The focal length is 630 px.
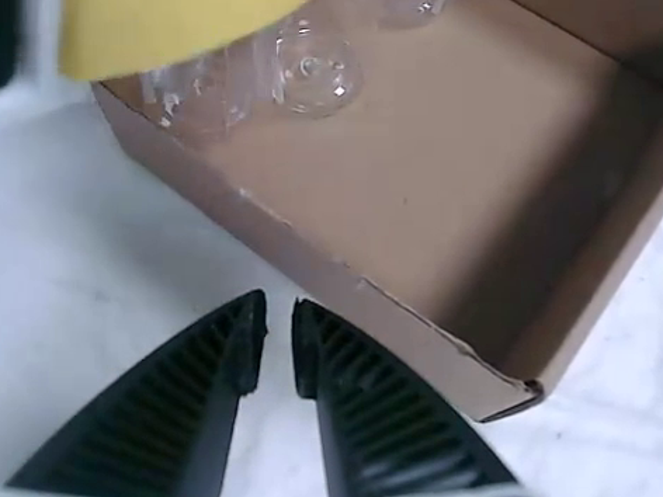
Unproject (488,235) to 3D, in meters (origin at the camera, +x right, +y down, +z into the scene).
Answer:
(0.059, -0.005, 0.241)

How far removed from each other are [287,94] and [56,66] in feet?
0.496

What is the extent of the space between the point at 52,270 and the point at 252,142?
0.088 metres

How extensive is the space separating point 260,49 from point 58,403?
152 mm

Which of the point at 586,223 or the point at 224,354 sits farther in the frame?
the point at 586,223

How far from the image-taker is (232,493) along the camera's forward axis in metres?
0.195

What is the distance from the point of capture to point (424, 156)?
252 millimetres

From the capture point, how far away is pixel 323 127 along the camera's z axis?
0.830 feet

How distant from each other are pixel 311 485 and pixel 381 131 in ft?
0.445

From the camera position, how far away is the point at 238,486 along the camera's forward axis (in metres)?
0.194

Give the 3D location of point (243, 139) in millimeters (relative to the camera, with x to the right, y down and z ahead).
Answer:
(-35, -43, 248)

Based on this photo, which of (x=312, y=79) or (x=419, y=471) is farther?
(x=312, y=79)

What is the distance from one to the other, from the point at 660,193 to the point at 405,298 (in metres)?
0.089

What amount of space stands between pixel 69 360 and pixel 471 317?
138mm

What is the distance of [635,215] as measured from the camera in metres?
0.192

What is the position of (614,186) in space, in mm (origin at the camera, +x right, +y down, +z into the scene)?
(110, -24, 250)

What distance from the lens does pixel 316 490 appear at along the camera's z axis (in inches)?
7.75

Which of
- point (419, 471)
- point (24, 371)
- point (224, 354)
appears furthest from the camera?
point (24, 371)

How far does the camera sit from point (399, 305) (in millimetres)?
158

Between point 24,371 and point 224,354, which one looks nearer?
point 224,354

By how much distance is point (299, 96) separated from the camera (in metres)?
0.257

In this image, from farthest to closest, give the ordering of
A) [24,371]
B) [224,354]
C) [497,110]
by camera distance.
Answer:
[497,110]
[24,371]
[224,354]

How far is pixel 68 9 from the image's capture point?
0.350 feet
